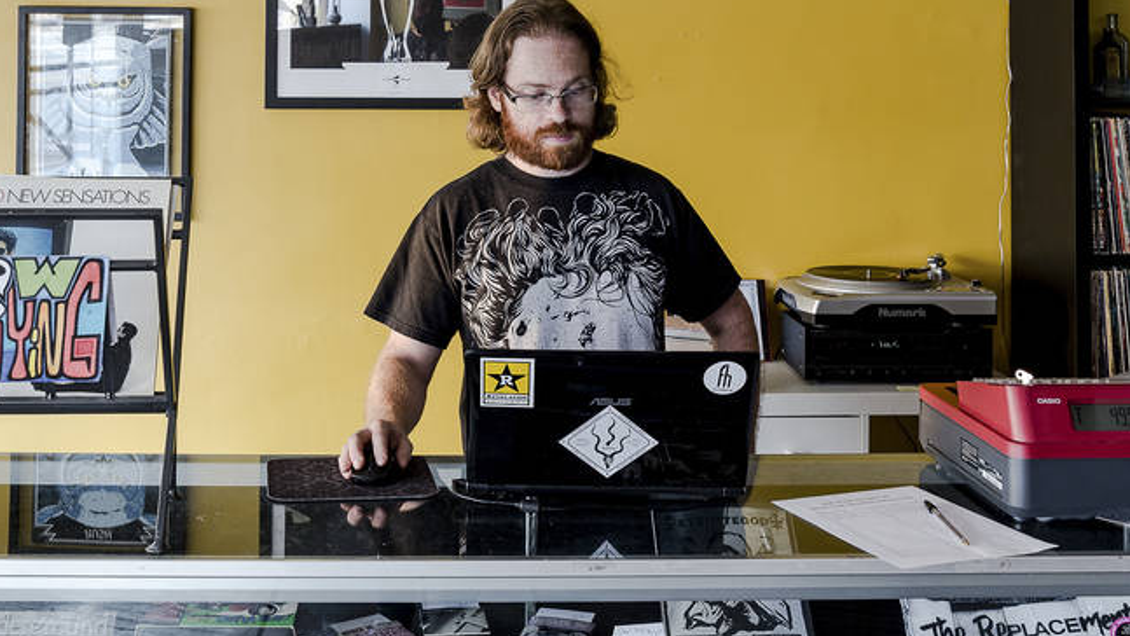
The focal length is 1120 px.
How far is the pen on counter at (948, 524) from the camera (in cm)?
125.4
